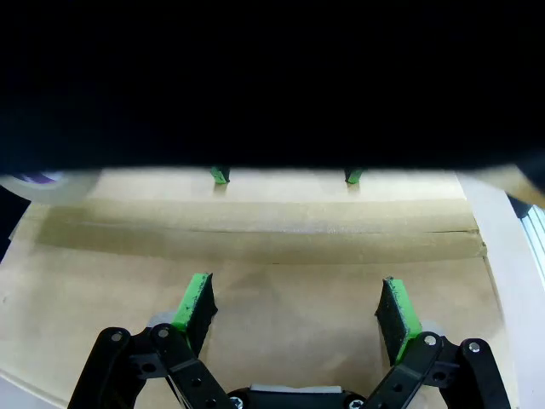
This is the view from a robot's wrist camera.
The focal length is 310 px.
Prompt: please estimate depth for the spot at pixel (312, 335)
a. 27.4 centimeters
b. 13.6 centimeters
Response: b

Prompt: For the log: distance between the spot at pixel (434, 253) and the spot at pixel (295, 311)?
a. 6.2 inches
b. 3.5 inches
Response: b

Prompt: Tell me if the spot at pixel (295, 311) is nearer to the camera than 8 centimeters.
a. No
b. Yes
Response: a

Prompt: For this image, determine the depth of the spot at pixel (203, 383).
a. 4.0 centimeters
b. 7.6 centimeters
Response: b

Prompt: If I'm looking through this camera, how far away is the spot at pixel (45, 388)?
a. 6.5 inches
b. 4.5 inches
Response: b

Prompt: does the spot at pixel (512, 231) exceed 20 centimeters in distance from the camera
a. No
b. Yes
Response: b

